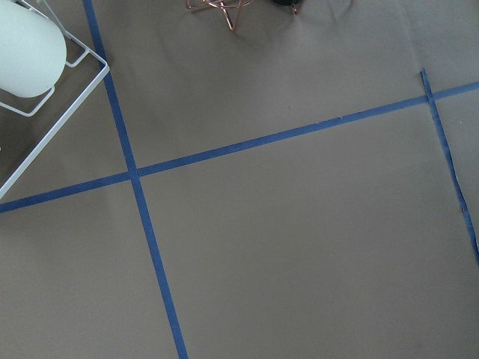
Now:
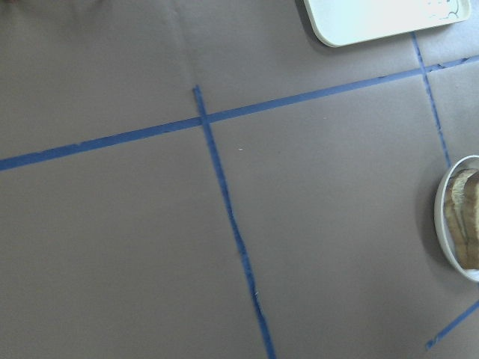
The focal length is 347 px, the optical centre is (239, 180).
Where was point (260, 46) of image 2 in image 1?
[474, 31]
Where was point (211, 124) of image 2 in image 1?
[436, 101]
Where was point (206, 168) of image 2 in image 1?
[433, 137]
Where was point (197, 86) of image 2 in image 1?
[423, 69]
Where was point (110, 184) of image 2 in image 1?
[363, 148]
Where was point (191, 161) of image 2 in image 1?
[421, 132]
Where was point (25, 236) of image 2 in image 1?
[309, 184]
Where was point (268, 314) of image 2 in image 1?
out of view
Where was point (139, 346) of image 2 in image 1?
[386, 276]
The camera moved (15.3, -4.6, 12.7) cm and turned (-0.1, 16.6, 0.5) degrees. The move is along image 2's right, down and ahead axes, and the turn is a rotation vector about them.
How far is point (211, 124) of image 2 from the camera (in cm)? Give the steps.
Same point in image 1: (436, 101)
Lens distortion: small
Without the rotation = (436, 101) rotated by (0.1, -16.6, -0.5) degrees = (318, 108)
Shift in x = 318 - 211 = 107 px
Pixels from centre = 318 - 239 = 79 px
Depth = (focal length × move right - pixels from centre × move ahead) / shift = (347 × 15.3 - 79 × 12.7) / 107 = (5309.1 - 1003.3) / 107 = 4305.8 / 107 = 40.2 cm
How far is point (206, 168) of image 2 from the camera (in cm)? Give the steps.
Same point in image 1: (433, 137)
Lens distortion: small
Without the rotation = (433, 137) rotated by (0.1, -16.6, -0.5) degrees = (316, 140)
Shift in x = 316 - 206 = 110 px
Pixels from centre = 316 - 239 = 77 px
Depth = (focal length × move right - pixels from centre × move ahead) / shift = (347 × 15.3 - 77 × 12.7) / 110 = (5309.1 - 977.9) / 110 = 4331.2 / 110 = 39.4 cm
